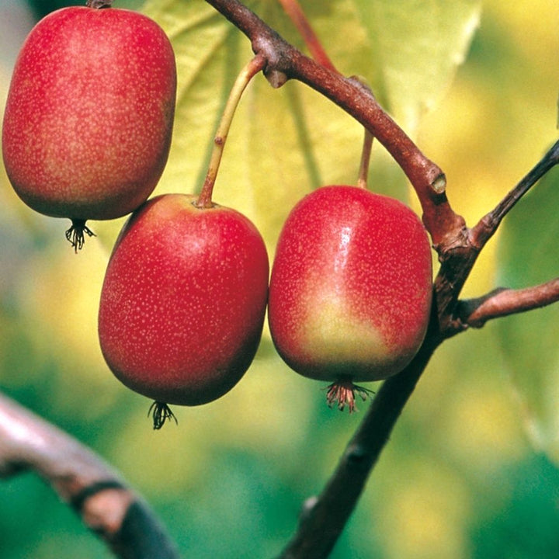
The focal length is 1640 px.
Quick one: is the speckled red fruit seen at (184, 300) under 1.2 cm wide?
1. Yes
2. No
2
